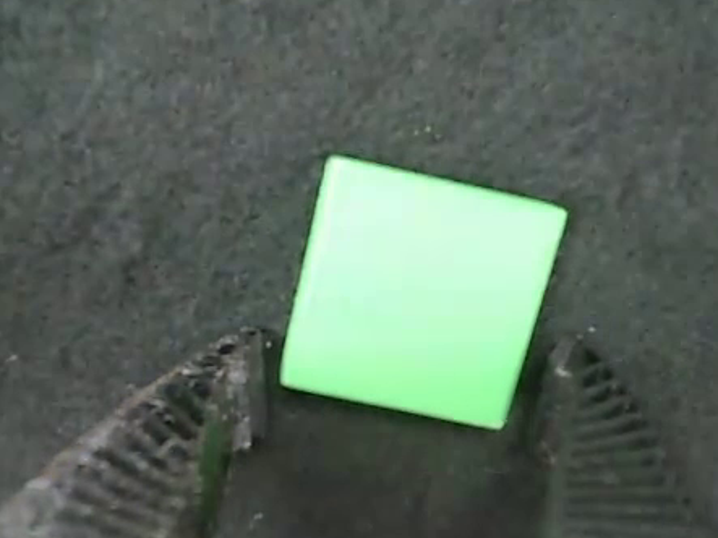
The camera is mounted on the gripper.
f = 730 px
Question: the depth at pixel x=195, y=36?
Answer: The camera is 109 mm from pixel x=195, y=36.

Question: Would pixel x=23, y=164 be farther from the viewpoint than pixel x=707, y=456? Return a boolean.
Answer: False

Question: Camera-to-green square at x=422, y=289 range?
Answer: Roughly 115 mm.

Question: how far away is pixel x=352, y=269 from the camera in this shot
Answer: Pixel x=352, y=269 sits about 113 mm away.

Question: How far away does pixel x=710, y=75 sit from the point where this was shot?
Answer: Its depth is about 115 mm.

Question: What's the distance between pixel x=710, y=75 and the green square at x=422, y=289?
Answer: Estimated: 55 mm.

Question: Estimate depth: pixel x=360, y=26.
Answer: Pixel x=360, y=26 sits about 112 mm away.

